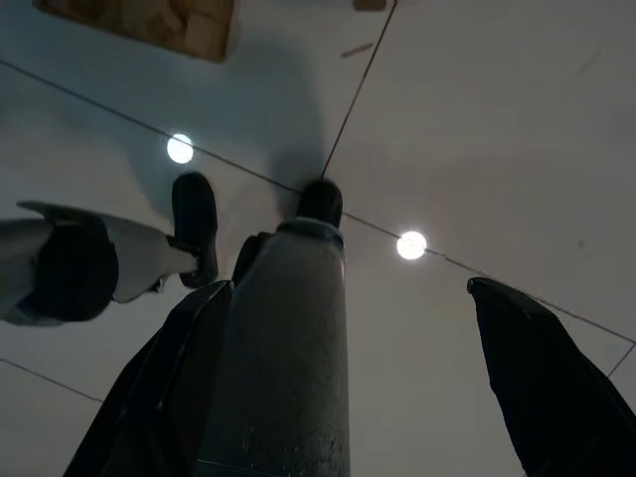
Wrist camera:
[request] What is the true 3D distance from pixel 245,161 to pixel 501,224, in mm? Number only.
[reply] 421
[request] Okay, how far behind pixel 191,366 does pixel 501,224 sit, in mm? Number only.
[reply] 556
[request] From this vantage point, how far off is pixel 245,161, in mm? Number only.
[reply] 652
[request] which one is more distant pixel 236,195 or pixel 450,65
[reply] pixel 236,195
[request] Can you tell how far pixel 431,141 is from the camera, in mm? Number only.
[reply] 609
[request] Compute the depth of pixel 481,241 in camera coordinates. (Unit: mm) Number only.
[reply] 648
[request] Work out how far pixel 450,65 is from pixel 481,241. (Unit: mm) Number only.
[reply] 276
